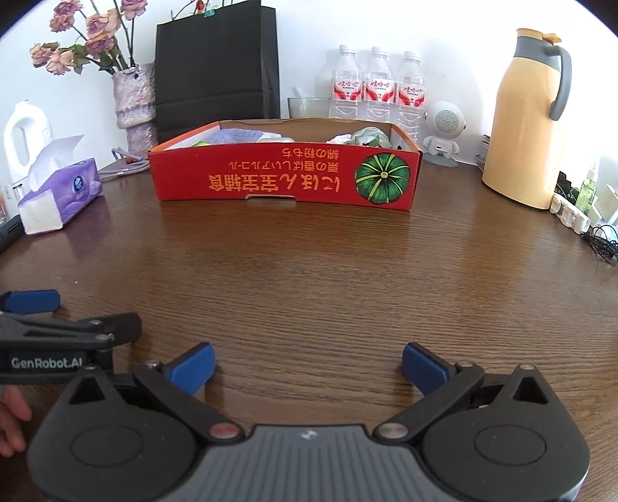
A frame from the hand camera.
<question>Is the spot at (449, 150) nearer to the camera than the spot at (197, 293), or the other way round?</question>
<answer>The spot at (197, 293)</answer>
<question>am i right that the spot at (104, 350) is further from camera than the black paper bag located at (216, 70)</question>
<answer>No</answer>
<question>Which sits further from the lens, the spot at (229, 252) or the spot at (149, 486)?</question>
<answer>The spot at (229, 252)</answer>
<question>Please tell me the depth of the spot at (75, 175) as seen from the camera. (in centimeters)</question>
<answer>About 31.0 cm</answer>
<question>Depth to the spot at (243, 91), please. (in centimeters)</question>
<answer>About 43.6 cm</answer>
